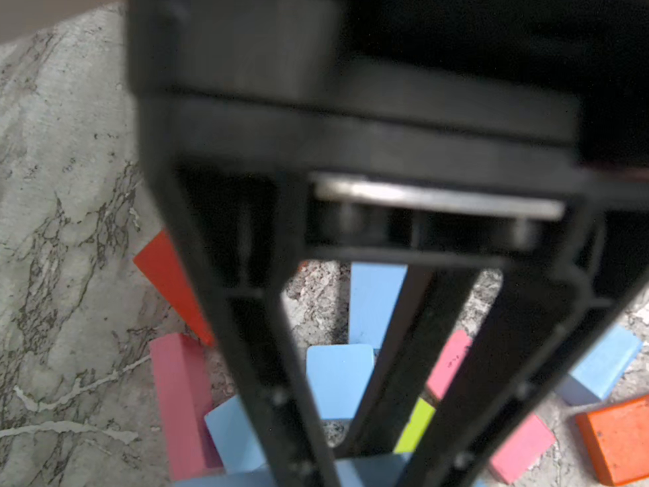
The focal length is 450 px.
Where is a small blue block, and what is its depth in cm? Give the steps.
Pixel: (598, 372)
Endpoints: (569, 404), (635, 335)
Size in pixels = sqrt((635 - 569)^2 + (404 - 335)^2) = 95 px
True size ≈ 3.8 cm
Distance = focal length * true size / size in pixels = 450 * 3.8 / 95 = 18.0 cm
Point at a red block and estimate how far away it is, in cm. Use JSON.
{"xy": [183, 388], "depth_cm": 19.4}
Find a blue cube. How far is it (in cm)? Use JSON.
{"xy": [373, 306], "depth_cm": 20.9}
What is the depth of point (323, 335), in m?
0.223
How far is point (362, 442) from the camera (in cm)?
9.7
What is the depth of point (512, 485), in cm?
18.4
